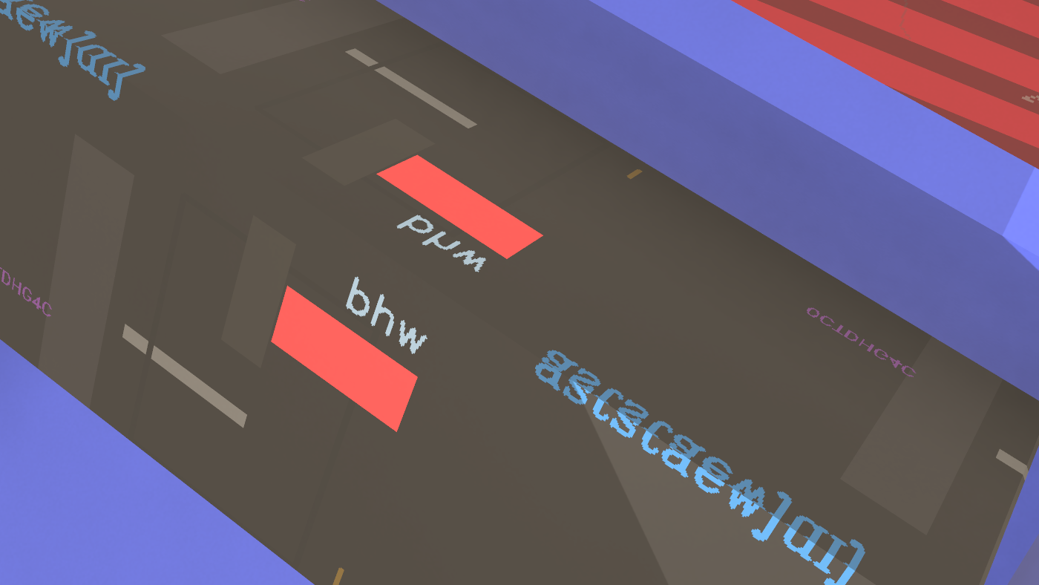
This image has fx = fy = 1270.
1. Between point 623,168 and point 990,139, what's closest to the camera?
Point 623,168.
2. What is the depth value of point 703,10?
23.0 cm.
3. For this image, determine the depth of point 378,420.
20.5 cm.
